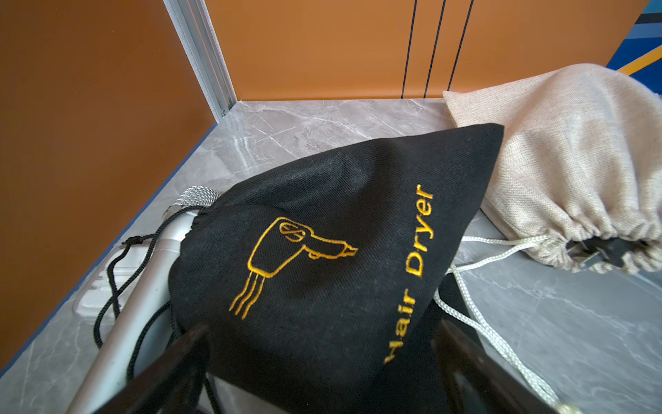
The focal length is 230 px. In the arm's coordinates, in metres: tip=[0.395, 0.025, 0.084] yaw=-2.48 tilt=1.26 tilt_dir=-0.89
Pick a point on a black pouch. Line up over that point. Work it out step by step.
Black pouch: at (311, 265)
Where the gripper would land: (325, 341)
Offset right in the picture ≈ -0.007 m
Offset up in the picture ≈ 0.033 m
Picture right, in the arm's axes = (cos(yaw), sin(yaw)) = (cos(-2.48), sin(-2.48)) = (-0.789, -0.614)
Picture up, in the arm's axes = (-sin(yaw), cos(yaw)) = (0.614, -0.789)
Move = offset right × picture right + offset up × picture up = -0.007 × (-0.789, -0.614) + 0.033 × (0.614, -0.789) = (0.026, -0.022) m
Target = tip + move = (0.395, 0.025) + (0.026, -0.022) = (0.421, 0.003) m
Distance to move = √(0.026² + (-0.022)²) = 0.034 m
Lined up before moving (within 0.02 m)? 0.034 ≥ 0.02, so no
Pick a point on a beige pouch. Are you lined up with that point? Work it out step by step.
Beige pouch: at (575, 184)
Where the gripper would land: (325, 341)
Offset right in the picture ≈ 0.170 m
Offset up in the picture ≈ 0.085 m
Picture right, in the arm's axes = (cos(yaw), sin(yaw)) = (cos(-2.48), sin(-2.48)) = (-0.789, -0.614)
Picture up, in the arm's axes = (-sin(yaw), cos(yaw)) = (0.614, -0.789)
Move = offset right × picture right + offset up × picture up = 0.170 × (-0.789, -0.614) + 0.085 × (0.614, -0.789) = (-0.082, -0.171) m
Target = tip + move = (0.395, 0.025) + (-0.082, -0.171) = (0.313, -0.146) m
Distance to move = √((-0.082)² + (-0.171)²) = 0.190 m
Lined up (within 0.02 m)? 0.190 ≥ 0.02, so no
